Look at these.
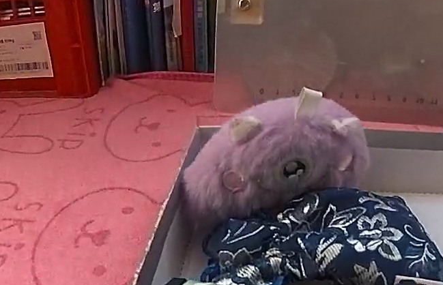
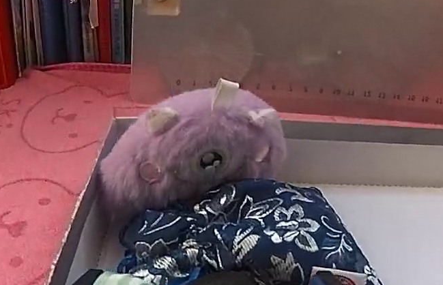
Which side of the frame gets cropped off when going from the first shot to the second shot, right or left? left
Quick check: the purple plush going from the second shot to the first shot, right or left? right
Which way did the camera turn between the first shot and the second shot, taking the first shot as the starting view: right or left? right
